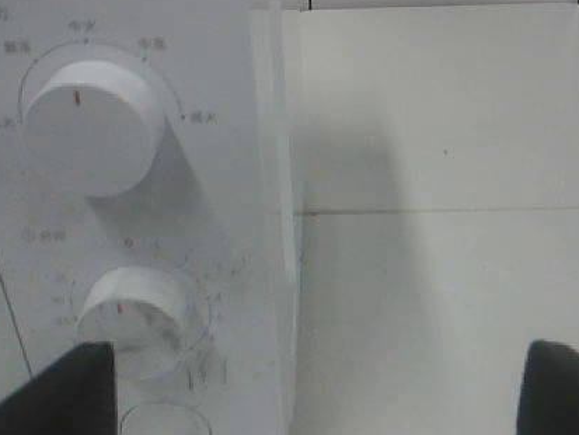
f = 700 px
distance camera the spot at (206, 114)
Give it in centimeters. Looks like 21 cm.
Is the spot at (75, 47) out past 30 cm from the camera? no
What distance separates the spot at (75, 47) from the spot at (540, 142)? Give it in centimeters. That's roughly 50 cm.
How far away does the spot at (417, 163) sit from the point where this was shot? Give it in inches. Close to 23 in.
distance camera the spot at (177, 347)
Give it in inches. Approximately 9 in.
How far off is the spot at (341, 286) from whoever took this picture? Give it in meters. Its depth is about 0.45 m.
